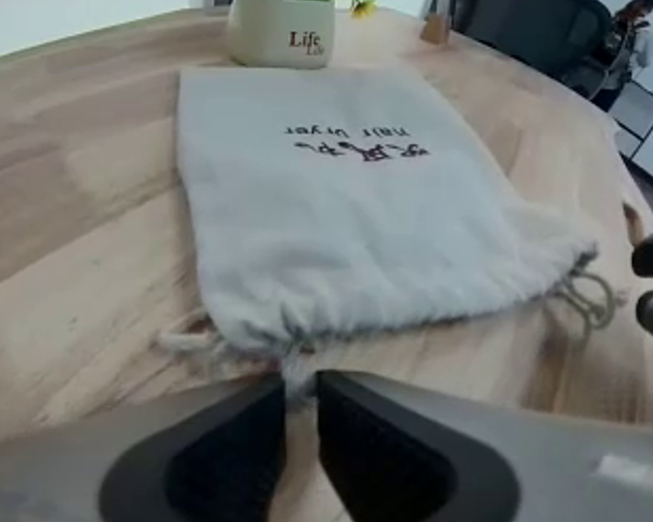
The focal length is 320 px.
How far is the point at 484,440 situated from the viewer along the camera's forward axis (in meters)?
0.069

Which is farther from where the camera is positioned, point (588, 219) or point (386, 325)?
point (588, 219)

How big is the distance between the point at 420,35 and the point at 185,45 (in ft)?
1.730

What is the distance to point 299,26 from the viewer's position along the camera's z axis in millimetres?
268

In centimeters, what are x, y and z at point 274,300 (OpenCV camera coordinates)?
(-2.2, 1.7, 13.9)

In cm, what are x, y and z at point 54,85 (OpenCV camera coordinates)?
(-25.1, -15.5, 20.5)

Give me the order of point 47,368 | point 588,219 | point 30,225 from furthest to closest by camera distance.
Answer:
point 588,219, point 30,225, point 47,368

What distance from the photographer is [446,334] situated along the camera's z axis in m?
0.156

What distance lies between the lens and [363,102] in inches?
10.39

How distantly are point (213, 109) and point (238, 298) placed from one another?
0.160 m

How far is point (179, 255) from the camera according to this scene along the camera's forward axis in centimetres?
14.4

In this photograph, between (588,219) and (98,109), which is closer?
(98,109)

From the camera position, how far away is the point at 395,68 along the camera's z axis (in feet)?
1.273

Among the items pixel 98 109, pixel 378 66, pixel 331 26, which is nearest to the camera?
pixel 98 109

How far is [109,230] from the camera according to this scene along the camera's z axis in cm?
14.1

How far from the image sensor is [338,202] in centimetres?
17.3

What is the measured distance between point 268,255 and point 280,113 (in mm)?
139

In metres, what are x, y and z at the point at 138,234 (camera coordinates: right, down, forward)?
(-0.094, -0.011, 0.145)

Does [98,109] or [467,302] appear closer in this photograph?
[467,302]

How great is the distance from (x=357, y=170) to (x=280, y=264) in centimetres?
8.9

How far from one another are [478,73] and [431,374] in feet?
1.885

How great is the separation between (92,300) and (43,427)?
5.6cm

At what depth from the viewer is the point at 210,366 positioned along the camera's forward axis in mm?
124
